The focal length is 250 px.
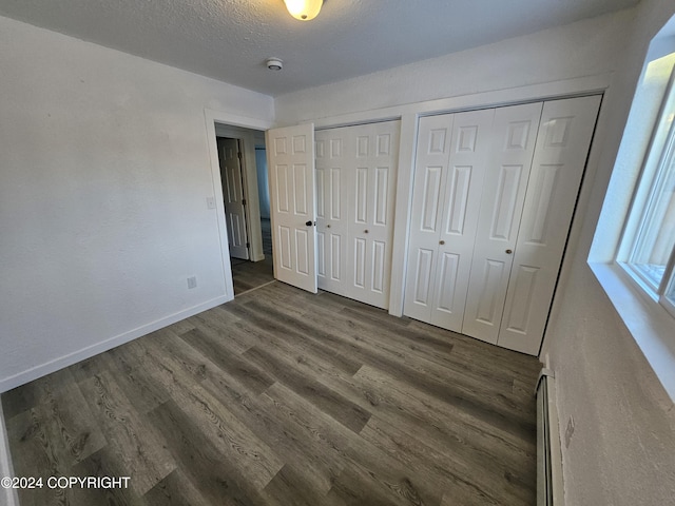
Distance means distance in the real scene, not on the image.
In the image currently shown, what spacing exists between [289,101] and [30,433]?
10.9ft

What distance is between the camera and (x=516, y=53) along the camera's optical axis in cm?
169

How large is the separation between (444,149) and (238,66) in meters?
1.89

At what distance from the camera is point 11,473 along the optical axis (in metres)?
1.20

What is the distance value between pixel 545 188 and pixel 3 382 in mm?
3922

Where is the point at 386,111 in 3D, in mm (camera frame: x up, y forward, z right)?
(1259, 2221, 435)

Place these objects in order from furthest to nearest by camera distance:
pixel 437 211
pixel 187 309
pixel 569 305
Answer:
pixel 187 309 > pixel 437 211 > pixel 569 305

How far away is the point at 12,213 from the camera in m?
1.62

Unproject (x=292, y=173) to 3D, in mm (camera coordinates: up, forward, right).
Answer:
(921, 2895, -518)

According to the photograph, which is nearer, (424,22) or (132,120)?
(424,22)

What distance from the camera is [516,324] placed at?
6.65ft

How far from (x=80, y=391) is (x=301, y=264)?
2.09 meters

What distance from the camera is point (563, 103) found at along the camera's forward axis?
1605mm

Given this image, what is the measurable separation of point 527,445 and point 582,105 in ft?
6.62

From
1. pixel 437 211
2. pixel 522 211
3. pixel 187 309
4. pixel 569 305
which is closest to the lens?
pixel 569 305

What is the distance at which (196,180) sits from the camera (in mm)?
2447

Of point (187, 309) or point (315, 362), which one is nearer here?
point (315, 362)

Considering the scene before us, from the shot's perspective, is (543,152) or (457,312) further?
(457,312)

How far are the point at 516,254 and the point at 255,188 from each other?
362 centimetres

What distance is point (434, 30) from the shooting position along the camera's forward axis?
160 cm

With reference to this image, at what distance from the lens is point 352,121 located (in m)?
2.43

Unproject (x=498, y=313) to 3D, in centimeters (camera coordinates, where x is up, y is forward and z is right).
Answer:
(-50, 208, 134)

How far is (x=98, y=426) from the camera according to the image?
4.74 feet
